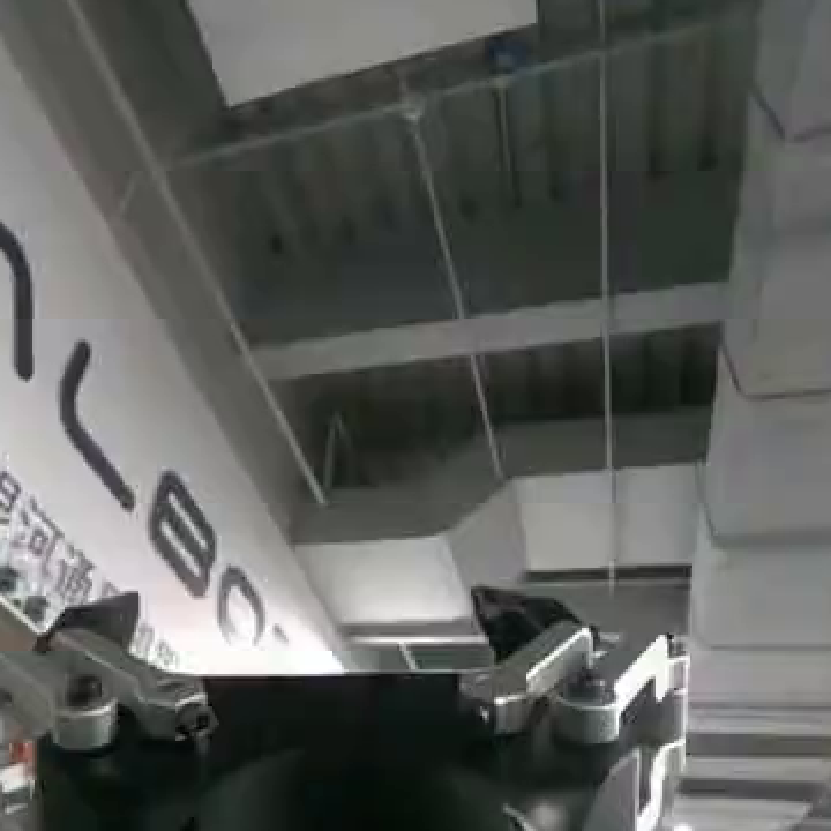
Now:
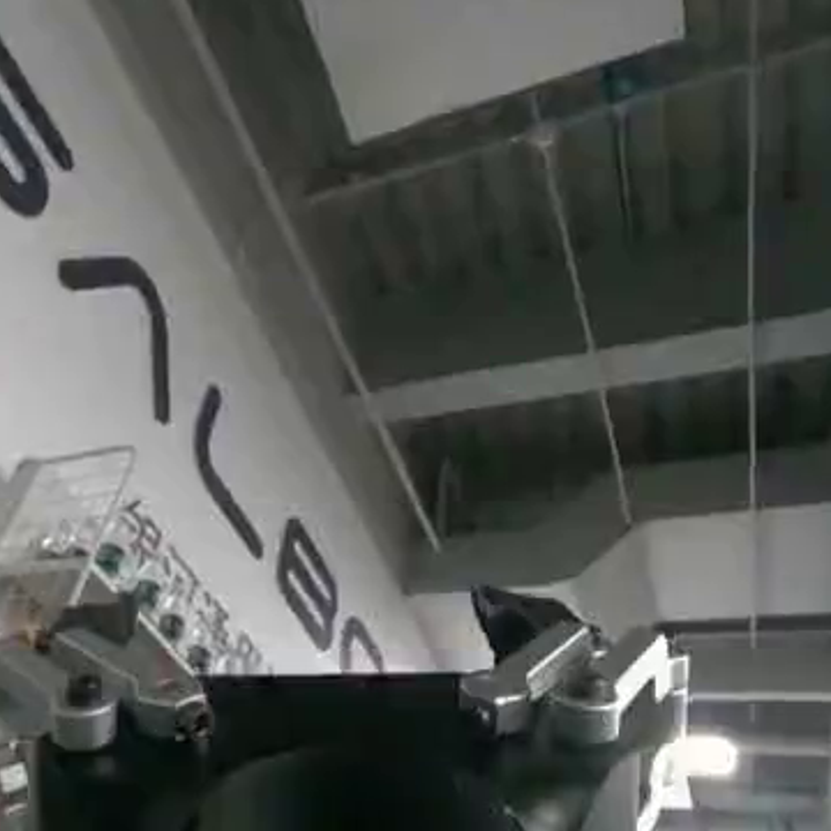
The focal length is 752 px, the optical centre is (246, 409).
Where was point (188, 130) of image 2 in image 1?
[62, 83]
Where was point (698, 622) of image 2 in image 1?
[563, 571]
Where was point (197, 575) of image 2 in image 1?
[59, 528]
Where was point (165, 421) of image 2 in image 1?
[27, 377]
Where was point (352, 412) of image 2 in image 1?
[239, 369]
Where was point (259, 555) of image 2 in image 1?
[130, 507]
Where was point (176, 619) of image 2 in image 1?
[11, 571]
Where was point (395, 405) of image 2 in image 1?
[279, 364]
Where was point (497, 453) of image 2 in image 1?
[387, 411]
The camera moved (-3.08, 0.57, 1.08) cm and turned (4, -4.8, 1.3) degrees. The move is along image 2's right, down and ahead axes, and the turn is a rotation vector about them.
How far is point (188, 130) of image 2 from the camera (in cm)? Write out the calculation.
In image 1: (62, 83)
Lens distortion: small
Corrected for the turn = (62, 83) rotated by (-4, 4.8, -1.3) degrees = (125, 152)
Parallax in x = 125 - 188 = -63 px
Pixels from centre = 125 - 246 = -121 px
Depth = (focal length * move right - pixels from centre * move ahead) / parallax = (752 * (-3.08) - (-121) * 1.08) / (-63) = (-2316.16 - (-130.68)) / (-63) = -2185.48 / (-63) = 34.7 cm
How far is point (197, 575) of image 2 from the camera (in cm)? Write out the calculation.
In image 1: (59, 528)
Lens distortion: small
Corrected for the turn = (59, 528) rotated by (-4, 4.8, -1.3) degrees = (126, 584)
Parallax in x = 126 - 197 = -71 px
Pixels from centre = 126 - 246 = -120 px
Depth = (focal length * move right - pixels from centre * move ahead) / parallax = (752 * (-3.08) - (-120) * 1.08) / (-71) = (-2316.16 - (-129.6)) / (-71) = -2186.56 / (-71) = 30.8 cm
